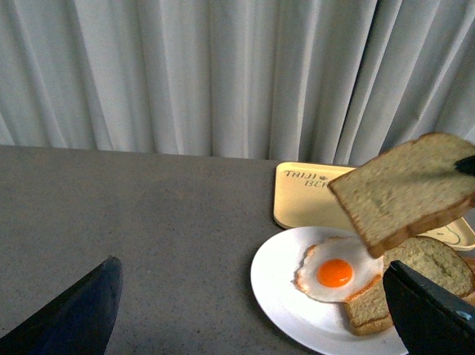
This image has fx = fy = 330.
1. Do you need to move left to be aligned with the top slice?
No.
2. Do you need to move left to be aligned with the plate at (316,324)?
No.
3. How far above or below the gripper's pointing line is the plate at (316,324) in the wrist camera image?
Moving 227 millimeters down aligns it.
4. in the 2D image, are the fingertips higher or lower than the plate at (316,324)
The fingertips are higher in the 2D image.
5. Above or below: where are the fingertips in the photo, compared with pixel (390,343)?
In the photo, the fingertips are above pixel (390,343).
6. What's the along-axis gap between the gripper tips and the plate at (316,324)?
It's 164 millimeters.
